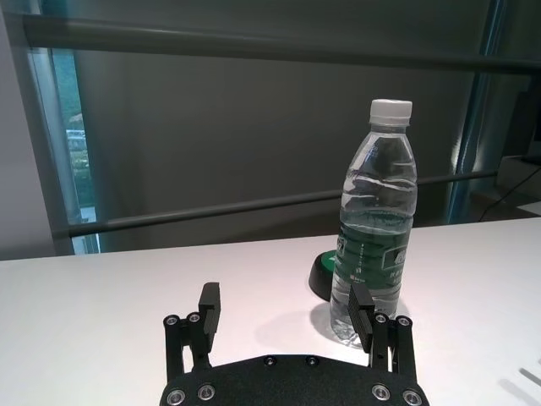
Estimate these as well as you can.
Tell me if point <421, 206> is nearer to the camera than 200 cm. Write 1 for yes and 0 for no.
1
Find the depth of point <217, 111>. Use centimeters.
88.4 cm.
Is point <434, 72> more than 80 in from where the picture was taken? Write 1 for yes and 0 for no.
0
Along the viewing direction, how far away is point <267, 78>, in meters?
Close to 0.899 m.
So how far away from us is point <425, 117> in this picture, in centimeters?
111.9 cm from the camera.
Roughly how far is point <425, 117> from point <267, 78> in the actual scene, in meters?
I get 0.582 m.
